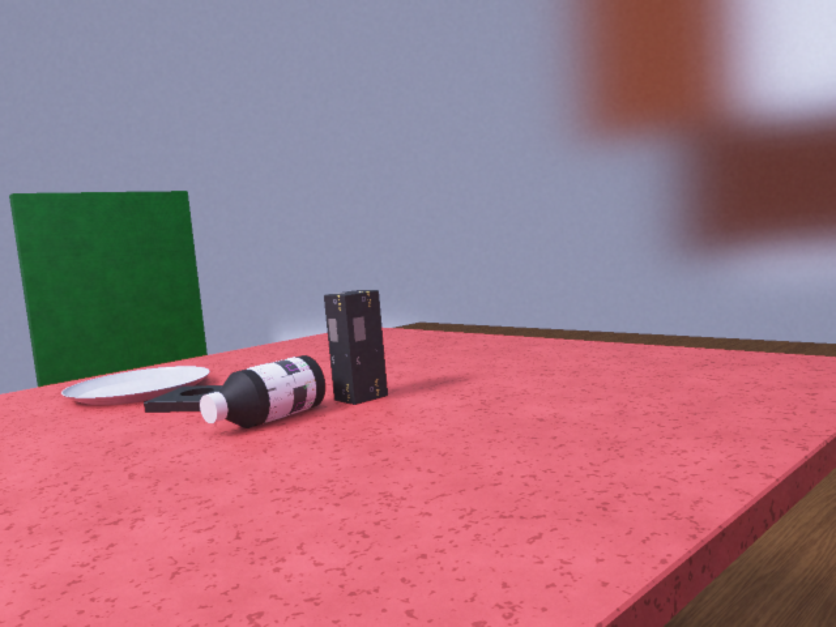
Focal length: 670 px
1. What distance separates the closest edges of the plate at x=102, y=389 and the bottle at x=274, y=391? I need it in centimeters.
19.8
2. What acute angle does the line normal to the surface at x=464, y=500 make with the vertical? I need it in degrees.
0
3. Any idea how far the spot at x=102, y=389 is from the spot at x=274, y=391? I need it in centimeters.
42.0
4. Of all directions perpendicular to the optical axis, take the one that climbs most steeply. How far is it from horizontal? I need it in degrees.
84
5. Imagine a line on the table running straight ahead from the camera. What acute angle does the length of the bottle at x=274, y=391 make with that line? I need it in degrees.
40
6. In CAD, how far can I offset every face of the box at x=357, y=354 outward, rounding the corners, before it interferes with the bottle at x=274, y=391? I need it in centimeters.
2.9
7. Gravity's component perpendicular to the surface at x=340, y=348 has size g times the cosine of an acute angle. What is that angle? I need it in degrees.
90
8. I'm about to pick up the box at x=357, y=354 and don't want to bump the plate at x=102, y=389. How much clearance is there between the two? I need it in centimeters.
24.3
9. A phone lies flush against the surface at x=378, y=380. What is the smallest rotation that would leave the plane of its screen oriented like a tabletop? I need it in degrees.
90
